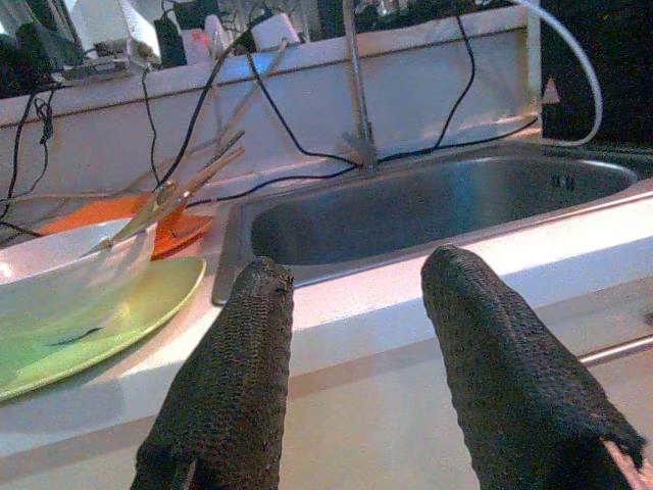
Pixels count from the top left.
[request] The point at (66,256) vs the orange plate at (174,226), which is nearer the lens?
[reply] the point at (66,256)
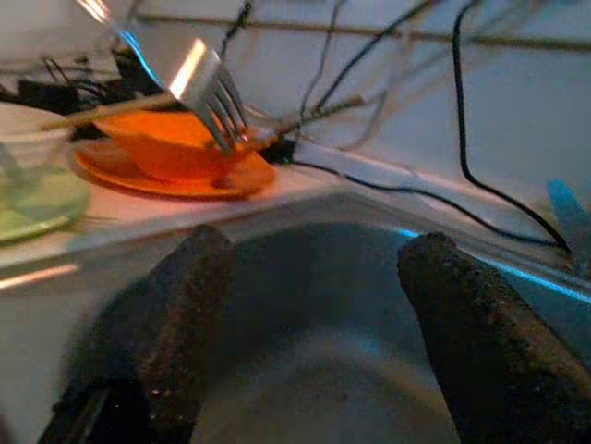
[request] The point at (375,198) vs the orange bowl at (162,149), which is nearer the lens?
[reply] the orange bowl at (162,149)
